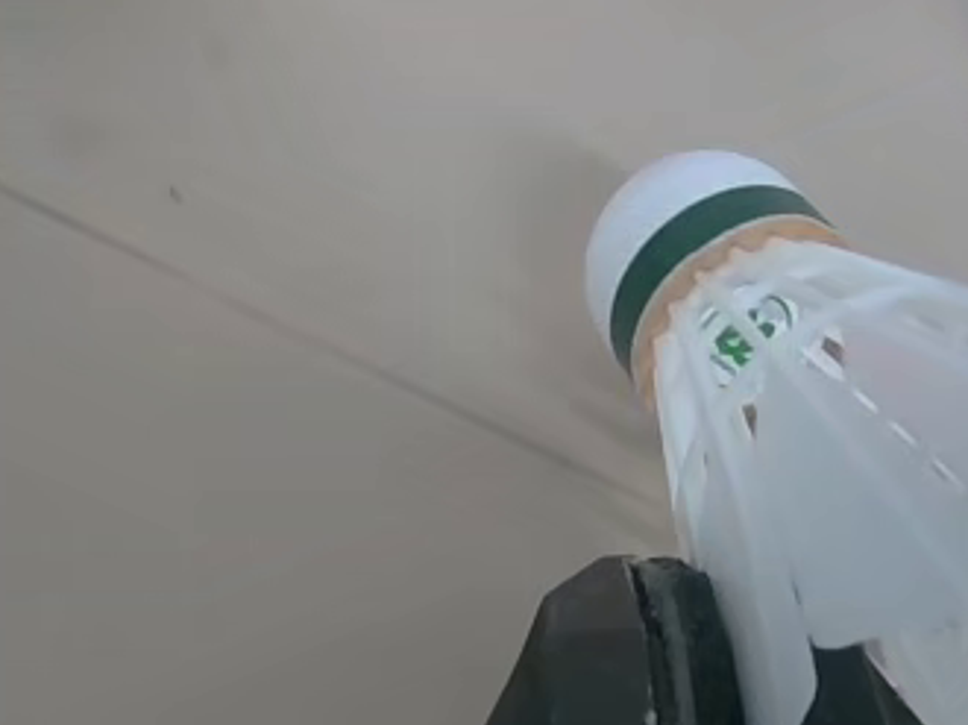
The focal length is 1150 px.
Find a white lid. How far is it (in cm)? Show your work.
Location: (676, 180)
Edge pixels: (587, 286), (746, 157)
Size in the image = sqrt((746 - 587)**2 + (286 - 157)**2) = 205 px
True size ~ 2.2 cm
Depth = focal length * true size / size in the image = 1150 * 2.2 / 205 = 12.3 cm
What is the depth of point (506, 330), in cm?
12.6
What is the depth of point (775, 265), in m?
0.11
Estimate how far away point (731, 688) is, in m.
0.07
